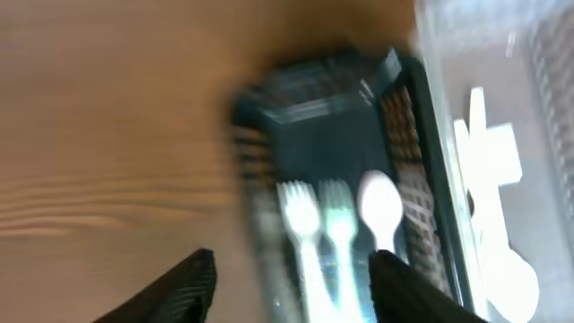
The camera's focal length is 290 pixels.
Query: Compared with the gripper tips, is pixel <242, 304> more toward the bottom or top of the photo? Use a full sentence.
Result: Pixel <242, 304> is nearer the bottom of the photo than the gripper tips.
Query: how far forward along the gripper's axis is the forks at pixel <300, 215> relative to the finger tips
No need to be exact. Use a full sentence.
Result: Along the tool axis, the forks at pixel <300, 215> sit beyond the tool tip by 15cm.
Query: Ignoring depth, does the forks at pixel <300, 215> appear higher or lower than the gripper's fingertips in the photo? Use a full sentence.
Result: The forks at pixel <300, 215> is higher in the photo.
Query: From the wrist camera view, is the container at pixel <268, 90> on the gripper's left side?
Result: Yes
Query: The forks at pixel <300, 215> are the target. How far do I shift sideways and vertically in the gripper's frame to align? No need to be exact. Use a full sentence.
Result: In the tool frame, pointing the fingers straight at the forks at pixel <300, 215> calls for a shift of 1cm right and 9cm down.
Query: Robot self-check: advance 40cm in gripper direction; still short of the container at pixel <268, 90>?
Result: No
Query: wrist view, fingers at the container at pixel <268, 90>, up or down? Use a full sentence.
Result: Going by the hand-eye camera, the hand must shift toward the container at pixel <268, 90> up.
